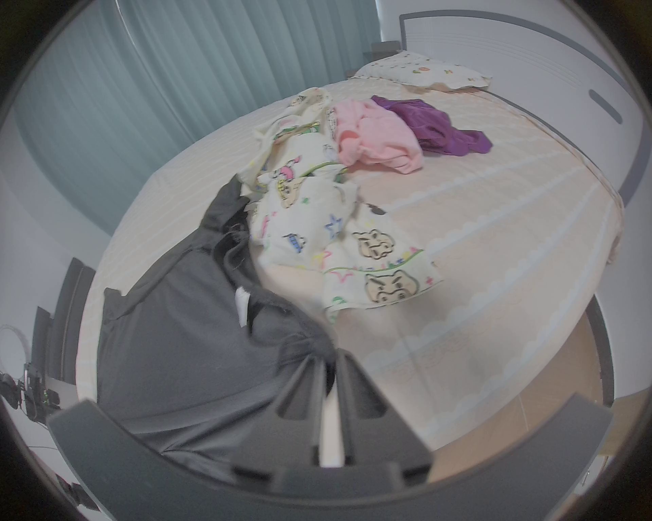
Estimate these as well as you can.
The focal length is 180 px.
Operator: Estimate depth: the spot at pixel column 209, row 321. A rough figure will do.
Robot: about 173 mm
Operator: For the spot at pixel column 169, row 266 and the spot at pixel column 286, row 171, how much farther from the camera is the first? A rough figure will do.
Robot: about 51 mm
Operator: Find the distance between the spot at pixel column 220, row 173 and the spot at pixel column 338, row 113. A rough figure will do.
Robot: about 347 mm
Operator: For the log: distance between the spot at pixel column 169, row 266 and the spot at pixel column 209, row 321? A rough figure will do.
Robot: about 151 mm
Operator: What is the distance between the camera and the spot at pixel column 220, row 173? A rough figure will do.
Robot: about 402 mm
